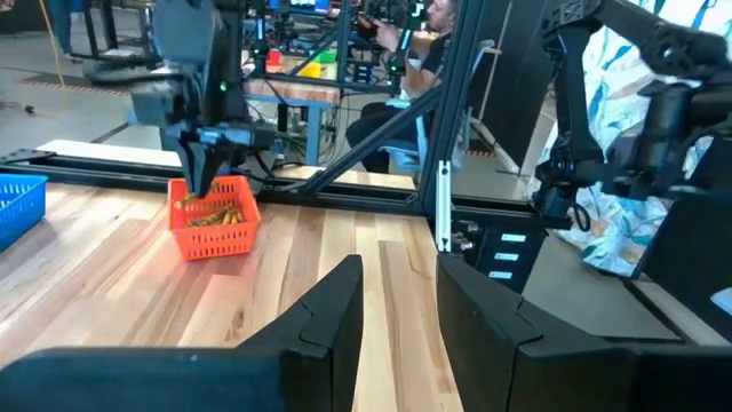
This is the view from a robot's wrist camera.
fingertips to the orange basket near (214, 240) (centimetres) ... 43.5
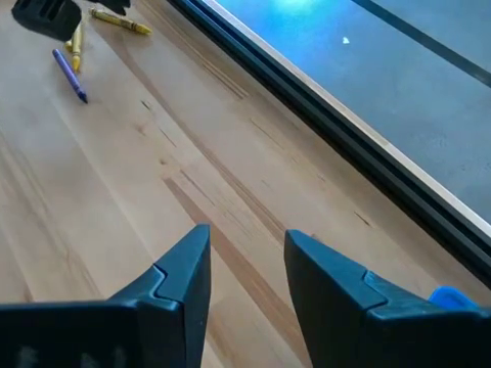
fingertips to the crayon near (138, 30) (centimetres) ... 35.9
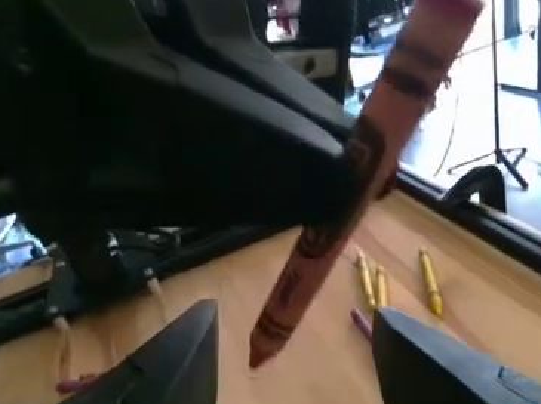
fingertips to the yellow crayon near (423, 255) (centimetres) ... 37.4
